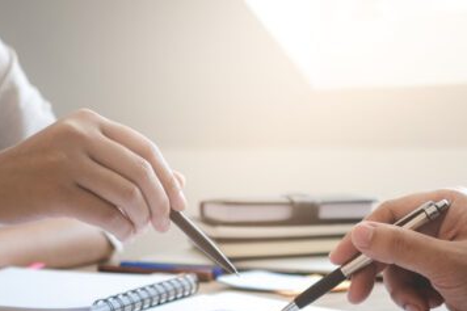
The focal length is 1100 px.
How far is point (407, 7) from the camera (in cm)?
123.9
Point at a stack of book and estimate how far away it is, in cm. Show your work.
Position in the image: (281, 225)
Edges: (202, 228), (370, 210)
Size in the image = √((370 − 202)² + (228 − 210)²) = 169 px
Physical size ≈ 15.3 cm
Distance = focal length × physical size / size in the image = 1100 × 15.3 / 169 = 99.6 cm
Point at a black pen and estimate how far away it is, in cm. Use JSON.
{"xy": [360, 260], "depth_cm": 71.7}
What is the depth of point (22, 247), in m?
0.976
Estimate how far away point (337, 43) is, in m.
1.281
